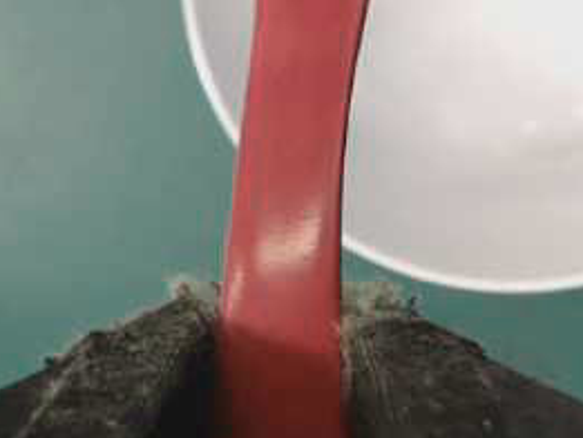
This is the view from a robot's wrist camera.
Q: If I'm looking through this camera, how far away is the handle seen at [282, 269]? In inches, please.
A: Looks like 6.1 in.
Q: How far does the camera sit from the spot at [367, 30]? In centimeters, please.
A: The spot at [367, 30] sits about 37.5 cm away.
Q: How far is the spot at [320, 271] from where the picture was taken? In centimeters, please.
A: I'd say 15.5 cm.
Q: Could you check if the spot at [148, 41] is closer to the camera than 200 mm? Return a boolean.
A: False
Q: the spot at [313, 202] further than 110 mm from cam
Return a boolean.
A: True
